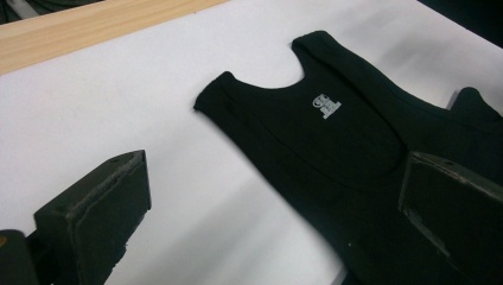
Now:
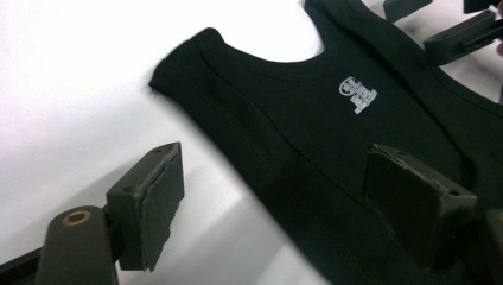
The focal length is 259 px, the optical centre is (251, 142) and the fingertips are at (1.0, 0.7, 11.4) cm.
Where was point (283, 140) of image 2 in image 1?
[274, 138]
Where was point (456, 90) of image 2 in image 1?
[405, 99]
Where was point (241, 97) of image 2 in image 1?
[247, 113]
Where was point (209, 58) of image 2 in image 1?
[227, 90]
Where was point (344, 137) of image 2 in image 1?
[314, 134]
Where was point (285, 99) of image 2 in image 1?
[275, 112]
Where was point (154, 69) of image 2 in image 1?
[196, 98]
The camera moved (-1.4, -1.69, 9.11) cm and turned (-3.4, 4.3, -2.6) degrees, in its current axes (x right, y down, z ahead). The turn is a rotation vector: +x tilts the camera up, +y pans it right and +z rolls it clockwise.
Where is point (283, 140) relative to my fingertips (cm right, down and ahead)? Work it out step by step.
Match in image 1: (274, 138)
Lens distortion: small
Without the rotation = (274, 138) rotated by (3.4, -4.3, 2.6) degrees = (255, 123)
Shift in x = 255 − 283 = -28 px
Pixels from centre = 255 − 251 = 4 px
Depth = (focal length × move right − pixels from centre × move ahead) / shift = (259 × (-1.4) − 4 × 9.11) / (-28) = (-362.6 − 36.44) / (-28) = -399.04 / (-28) = 14.3 cm
Right of the camera = (x − centre x) × depth / focal length = (283 − 251) × 14.3 / 259 = 1.8 cm
Down from the camera = (y − centre y) × depth / focal length = (140 − 142) × 14.3 / 259 = -0.1 cm
From the fingertips = (right, down, depth) − fingertips = (1.8, -0.1, 14.3) − (1.0, 0.7, 11.4) = (0.8, -0.8, 2.9) cm
Between the fingers? no
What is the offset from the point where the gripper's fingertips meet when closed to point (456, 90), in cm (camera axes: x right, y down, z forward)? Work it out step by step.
Match in image 1: (405, 99)
Lens distortion: small
Without the rotation = (405, 99) rotated by (3.4, -4.3, 2.6) degrees = (383, 92)
Shift in x = 383 − 456 = -73 px
Pixels from centre = 383 − 251 = 132 px
Depth = (focal length × move right − pixels from centre × move ahead) / shift = (259 × (-1.4) − 132 × 9.11) / (-73) = (-362.6 − 1202.52) / (-73) = -1565.12 / (-73) = 21.4 cm
Right of the camera ≈ 17.2 cm
Down from the camera ≈ -4.3 cm
From the fingertips = (right, down, depth) − fingertips = (17.2, -4.3, 21.4) − (1.0, 0.7, 11.4) = (16.2, -5.0, 10.0) cm
Between the fingers? no
